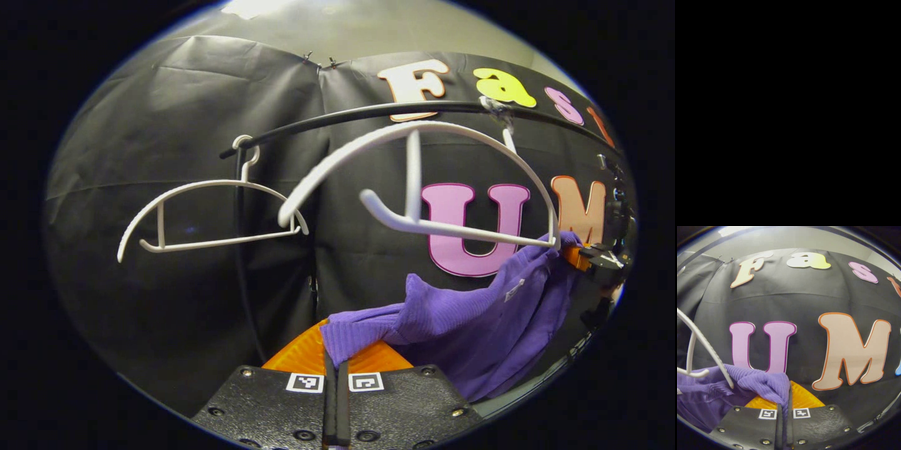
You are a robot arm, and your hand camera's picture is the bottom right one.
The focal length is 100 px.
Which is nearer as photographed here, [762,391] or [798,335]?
[762,391]

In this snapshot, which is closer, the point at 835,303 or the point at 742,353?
the point at 835,303

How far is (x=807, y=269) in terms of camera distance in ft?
1.231

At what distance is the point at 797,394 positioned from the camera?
0.309 feet

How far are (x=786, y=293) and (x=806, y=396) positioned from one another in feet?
1.241

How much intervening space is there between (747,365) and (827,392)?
1.120 ft

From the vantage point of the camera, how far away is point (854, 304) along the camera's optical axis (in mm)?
306

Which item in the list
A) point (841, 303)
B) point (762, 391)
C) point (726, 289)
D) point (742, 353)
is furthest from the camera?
point (726, 289)

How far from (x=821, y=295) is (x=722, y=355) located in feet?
1.701

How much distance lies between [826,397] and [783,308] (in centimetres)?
42.7

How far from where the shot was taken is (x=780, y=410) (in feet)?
0.213

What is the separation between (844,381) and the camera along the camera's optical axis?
0.961ft

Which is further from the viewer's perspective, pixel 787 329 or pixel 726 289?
pixel 726 289

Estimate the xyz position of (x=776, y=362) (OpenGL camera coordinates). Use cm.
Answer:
(-4.4, -10.2, -34.9)

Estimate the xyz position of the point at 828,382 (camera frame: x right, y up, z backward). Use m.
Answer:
(0.142, -0.176, -0.302)

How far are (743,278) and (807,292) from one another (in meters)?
0.393

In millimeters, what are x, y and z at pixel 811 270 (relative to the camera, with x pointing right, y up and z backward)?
(117, 376, -370)

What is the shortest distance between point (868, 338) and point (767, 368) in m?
0.399

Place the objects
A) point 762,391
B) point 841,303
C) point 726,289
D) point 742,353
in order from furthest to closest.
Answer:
point 726,289, point 742,353, point 841,303, point 762,391

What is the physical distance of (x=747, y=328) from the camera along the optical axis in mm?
374

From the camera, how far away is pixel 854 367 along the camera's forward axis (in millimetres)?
284

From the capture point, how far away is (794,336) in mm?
338

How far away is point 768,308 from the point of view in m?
0.365
